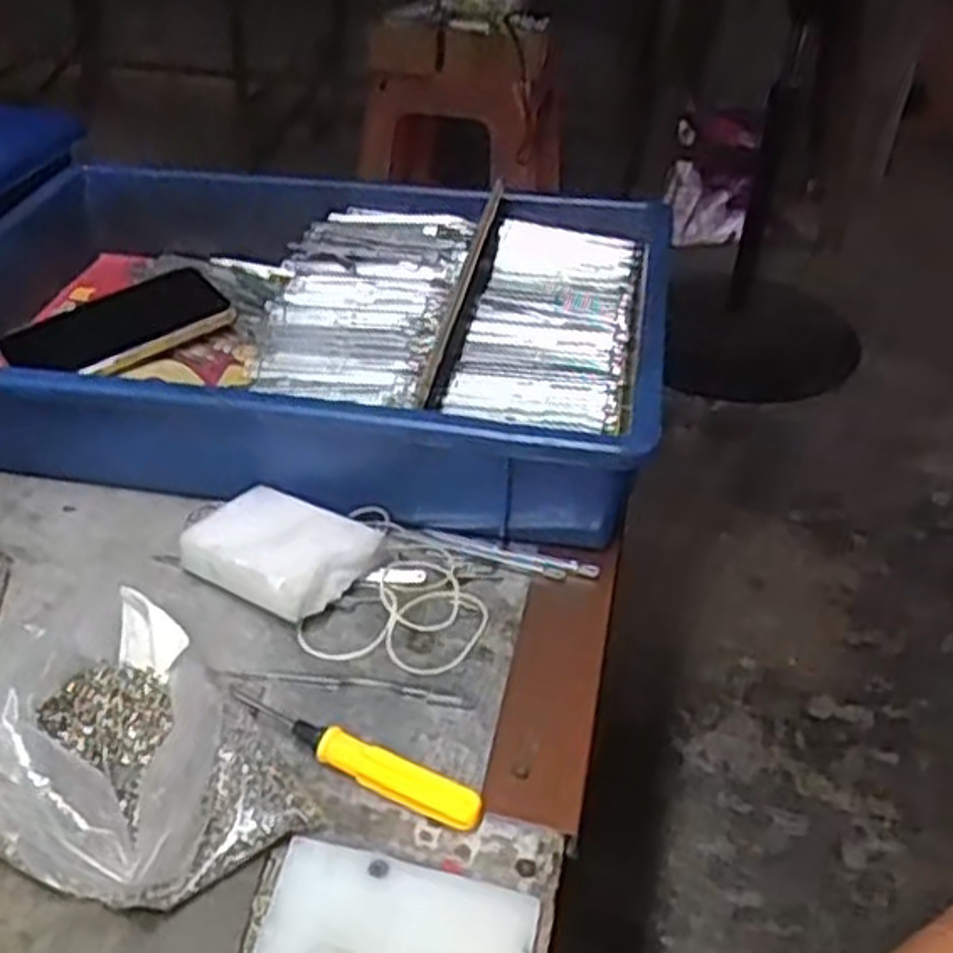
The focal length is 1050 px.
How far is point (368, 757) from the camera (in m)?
0.424
